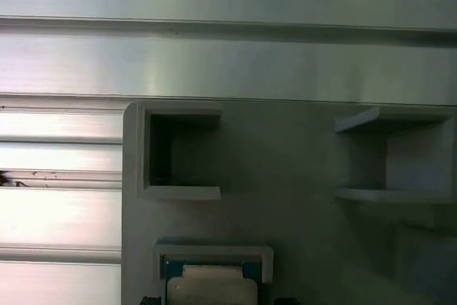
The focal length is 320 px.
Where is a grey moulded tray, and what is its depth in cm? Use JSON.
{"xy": [404, 152], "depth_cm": 14.7}
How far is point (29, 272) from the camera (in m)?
0.171
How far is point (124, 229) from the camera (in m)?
0.164
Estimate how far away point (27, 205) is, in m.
0.170
